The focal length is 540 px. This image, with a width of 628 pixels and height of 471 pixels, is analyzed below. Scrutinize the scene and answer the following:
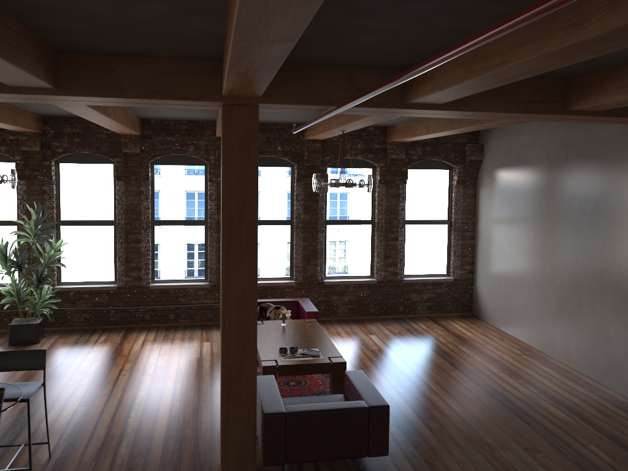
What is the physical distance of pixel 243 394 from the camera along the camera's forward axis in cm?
447

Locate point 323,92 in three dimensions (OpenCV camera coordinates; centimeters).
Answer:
(8, -93, 431)

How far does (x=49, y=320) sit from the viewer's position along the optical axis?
8.41m

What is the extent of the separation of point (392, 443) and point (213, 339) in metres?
3.90

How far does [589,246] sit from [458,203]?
10.3 feet

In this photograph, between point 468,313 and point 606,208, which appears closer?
point 606,208

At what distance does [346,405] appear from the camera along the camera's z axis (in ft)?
15.1

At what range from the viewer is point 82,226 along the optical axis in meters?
8.84

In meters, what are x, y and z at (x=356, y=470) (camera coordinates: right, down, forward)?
(0.37, 2.24, 4.67)

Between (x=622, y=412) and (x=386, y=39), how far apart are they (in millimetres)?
5048

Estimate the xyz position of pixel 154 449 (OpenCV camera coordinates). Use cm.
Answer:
(-147, 219, 499)

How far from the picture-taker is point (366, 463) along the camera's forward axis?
4.79m

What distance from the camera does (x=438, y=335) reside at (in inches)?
343

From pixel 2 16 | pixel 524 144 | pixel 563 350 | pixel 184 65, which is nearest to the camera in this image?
pixel 2 16

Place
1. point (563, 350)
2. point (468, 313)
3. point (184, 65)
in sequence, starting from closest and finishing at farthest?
1. point (184, 65)
2. point (563, 350)
3. point (468, 313)

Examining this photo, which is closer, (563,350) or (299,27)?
(299,27)

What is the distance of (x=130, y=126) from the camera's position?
7553mm

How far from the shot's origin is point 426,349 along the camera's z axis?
7961 millimetres

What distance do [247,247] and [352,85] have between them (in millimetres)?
1550

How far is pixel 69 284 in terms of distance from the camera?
8845 mm

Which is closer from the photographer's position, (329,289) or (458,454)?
(458,454)

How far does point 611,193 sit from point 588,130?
92 cm

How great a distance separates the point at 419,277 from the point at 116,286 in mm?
5253
